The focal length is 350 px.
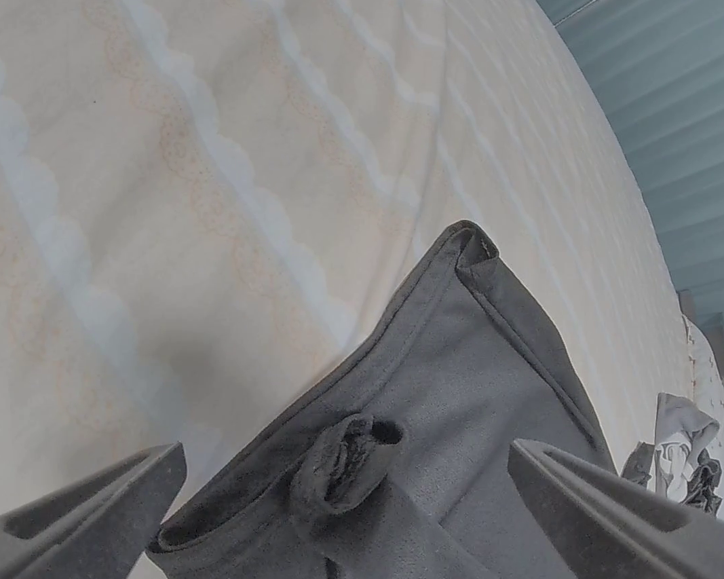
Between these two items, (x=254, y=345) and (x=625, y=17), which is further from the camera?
(x=625, y=17)

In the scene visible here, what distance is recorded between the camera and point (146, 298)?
109 millimetres

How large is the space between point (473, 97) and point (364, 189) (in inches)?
7.90

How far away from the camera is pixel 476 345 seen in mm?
207

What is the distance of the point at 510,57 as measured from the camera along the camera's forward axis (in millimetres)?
421

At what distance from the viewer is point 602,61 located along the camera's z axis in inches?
40.99

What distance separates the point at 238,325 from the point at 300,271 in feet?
0.12

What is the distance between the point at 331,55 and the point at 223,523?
0.24 meters

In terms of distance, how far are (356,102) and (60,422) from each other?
212 millimetres

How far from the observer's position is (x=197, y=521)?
0.318 feet

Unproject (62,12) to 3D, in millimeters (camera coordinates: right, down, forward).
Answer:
(-130, -122, 96)

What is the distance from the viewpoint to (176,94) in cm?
12.8

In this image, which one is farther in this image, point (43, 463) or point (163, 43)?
point (163, 43)

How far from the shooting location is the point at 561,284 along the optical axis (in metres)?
0.33

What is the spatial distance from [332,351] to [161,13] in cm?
18.4

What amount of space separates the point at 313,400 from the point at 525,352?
174 mm

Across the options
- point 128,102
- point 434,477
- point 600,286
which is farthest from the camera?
point 600,286

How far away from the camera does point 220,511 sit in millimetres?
103

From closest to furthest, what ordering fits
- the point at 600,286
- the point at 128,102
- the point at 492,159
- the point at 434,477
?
1. the point at 128,102
2. the point at 434,477
3. the point at 492,159
4. the point at 600,286

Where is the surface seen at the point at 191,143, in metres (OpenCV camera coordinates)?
(-0.070, -0.060, 0.130)

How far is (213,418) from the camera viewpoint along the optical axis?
115 mm

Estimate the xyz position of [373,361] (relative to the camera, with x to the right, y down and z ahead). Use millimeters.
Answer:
(5, 31, 151)

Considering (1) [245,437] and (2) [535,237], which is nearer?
(1) [245,437]
